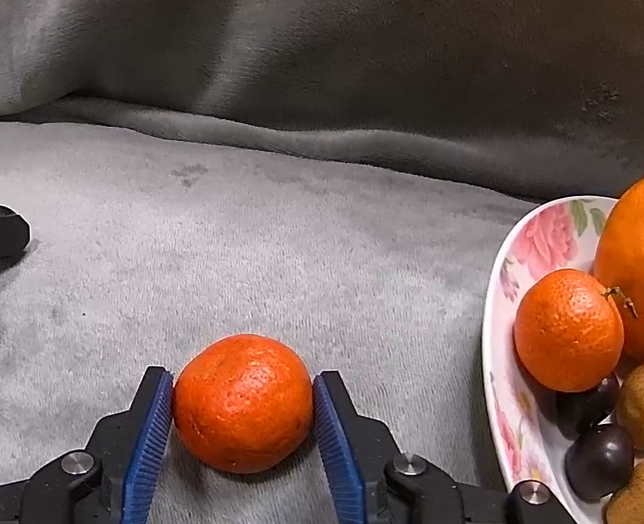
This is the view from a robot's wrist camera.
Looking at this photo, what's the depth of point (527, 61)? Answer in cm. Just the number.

17.1

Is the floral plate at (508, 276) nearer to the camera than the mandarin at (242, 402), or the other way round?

mandarin

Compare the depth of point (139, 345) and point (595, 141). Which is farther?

point (595, 141)

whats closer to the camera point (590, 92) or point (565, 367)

point (565, 367)

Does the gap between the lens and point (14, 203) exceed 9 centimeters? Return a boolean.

true

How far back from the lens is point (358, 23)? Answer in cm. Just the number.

17.5

